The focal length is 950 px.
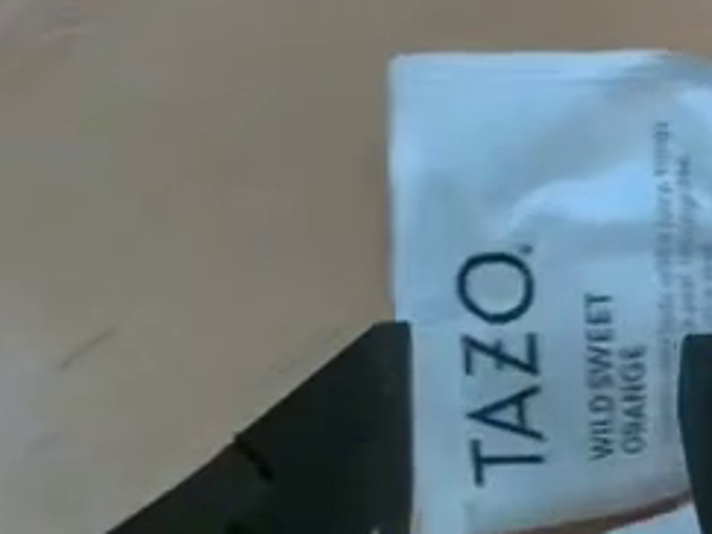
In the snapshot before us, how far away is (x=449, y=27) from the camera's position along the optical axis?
111mm

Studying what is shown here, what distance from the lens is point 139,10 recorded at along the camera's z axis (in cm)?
11.0

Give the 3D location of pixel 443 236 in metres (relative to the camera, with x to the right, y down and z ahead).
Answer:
(0.011, -0.004, 0.119)

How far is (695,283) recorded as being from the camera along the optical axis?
0.121 meters

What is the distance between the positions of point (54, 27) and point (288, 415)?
56mm

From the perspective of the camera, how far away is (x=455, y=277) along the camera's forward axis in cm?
12.0

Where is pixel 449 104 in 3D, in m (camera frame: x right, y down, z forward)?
(0.012, -0.020, 0.114)

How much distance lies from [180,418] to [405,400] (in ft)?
0.148

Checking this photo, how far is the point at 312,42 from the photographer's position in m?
0.112

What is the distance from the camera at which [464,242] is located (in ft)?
0.389

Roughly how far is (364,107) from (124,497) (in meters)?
0.062

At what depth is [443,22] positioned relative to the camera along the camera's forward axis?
4.38 inches

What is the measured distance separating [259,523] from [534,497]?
0.075 metres

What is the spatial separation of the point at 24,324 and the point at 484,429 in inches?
2.37

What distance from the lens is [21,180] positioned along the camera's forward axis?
0.384 ft

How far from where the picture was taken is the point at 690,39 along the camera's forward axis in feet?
0.369

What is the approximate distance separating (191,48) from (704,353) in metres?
0.067

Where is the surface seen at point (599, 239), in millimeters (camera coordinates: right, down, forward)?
(31, -4, 118)
